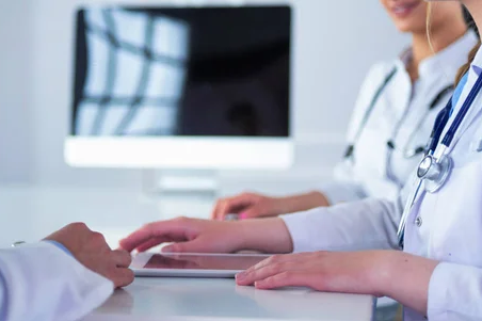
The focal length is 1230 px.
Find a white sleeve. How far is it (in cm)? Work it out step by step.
Location: (344, 167)
Opposite edges: (336, 204), (378, 63)
Apparent size = √((378 - 336)² + (204 - 63)²) = 147 px
Physical size ≈ 33.6 cm
Distance = focal length · physical size / apparent size = 1230 · 33.6 / 147 = 281.1 cm
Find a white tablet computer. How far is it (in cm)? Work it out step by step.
Location: (193, 265)
Opposite edges: (130, 266), (270, 255)
Apparent size = √((270 - 130)² + (266 - 255)²) = 140 px
Physical size ≈ 22.8 cm
Distance = focal length · physical size / apparent size = 1230 · 22.8 / 140 = 200.3 cm
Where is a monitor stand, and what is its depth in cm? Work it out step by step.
Location: (181, 191)
Opposite edges: (143, 187), (218, 195)
Apparent size = √((218 - 143)² + (195 - 187)²) = 75 px
Physical size ≈ 21.3 cm
Distance = focal length · physical size / apparent size = 1230 · 21.3 / 75 = 349.3 cm
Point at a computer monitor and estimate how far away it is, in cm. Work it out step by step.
Location: (182, 89)
Opposite edges: (74, 91), (289, 84)
Apparent size = √((289 - 74)² + (91 - 84)²) = 215 px
Physical size ≈ 57.9 cm
Distance = focal length · physical size / apparent size = 1230 · 57.9 / 215 = 331.2 cm
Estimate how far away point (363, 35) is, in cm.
419.2
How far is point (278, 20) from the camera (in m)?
3.287
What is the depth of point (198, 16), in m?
3.330
